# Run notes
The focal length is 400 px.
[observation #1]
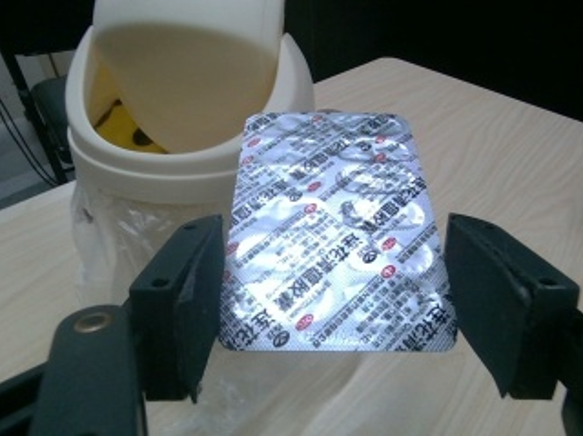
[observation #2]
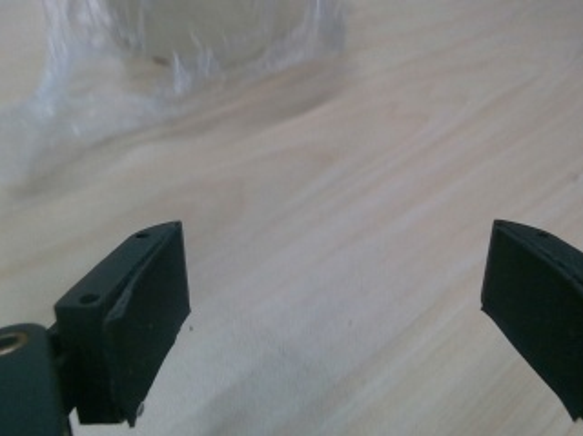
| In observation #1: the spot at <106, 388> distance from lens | 5.2 cm |
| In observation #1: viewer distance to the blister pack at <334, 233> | 10.2 cm |
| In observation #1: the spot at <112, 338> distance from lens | 6.1 cm |
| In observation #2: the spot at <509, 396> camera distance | 15.5 cm |
